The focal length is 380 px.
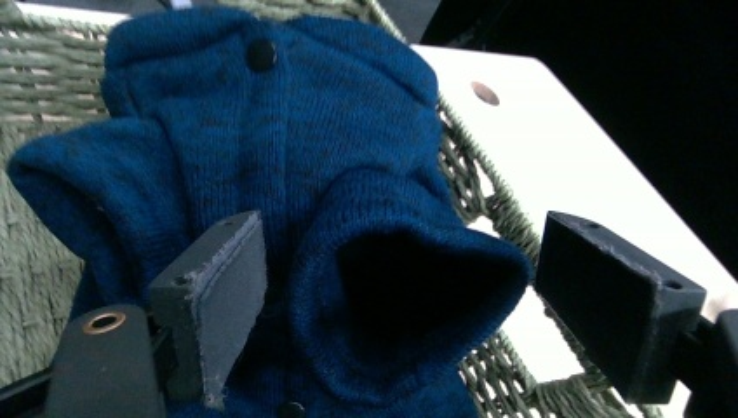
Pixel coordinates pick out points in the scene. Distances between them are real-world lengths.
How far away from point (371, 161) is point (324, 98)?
30 millimetres

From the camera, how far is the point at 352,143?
0.436ft

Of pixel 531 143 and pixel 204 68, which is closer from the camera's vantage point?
pixel 204 68

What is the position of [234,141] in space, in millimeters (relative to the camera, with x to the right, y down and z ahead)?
(-46, -23, 128)

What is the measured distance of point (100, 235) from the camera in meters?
0.103

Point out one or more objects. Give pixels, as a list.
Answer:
- cardigan (348, 262)

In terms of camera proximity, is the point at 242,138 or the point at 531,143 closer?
the point at 242,138

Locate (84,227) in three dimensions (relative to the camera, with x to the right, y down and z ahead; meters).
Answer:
(-0.078, 0.005, 0.103)

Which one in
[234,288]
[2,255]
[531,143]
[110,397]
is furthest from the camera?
[531,143]

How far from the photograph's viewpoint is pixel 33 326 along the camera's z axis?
0.163 metres

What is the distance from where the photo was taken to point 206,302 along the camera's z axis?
6.6 cm

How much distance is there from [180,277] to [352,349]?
0.071m

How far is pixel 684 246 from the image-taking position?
1.691 ft

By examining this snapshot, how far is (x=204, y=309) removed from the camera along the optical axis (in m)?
0.065

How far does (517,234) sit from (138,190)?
0.147 m

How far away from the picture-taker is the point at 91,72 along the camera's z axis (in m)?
0.200

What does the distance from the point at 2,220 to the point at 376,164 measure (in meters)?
0.184

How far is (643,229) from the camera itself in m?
0.487
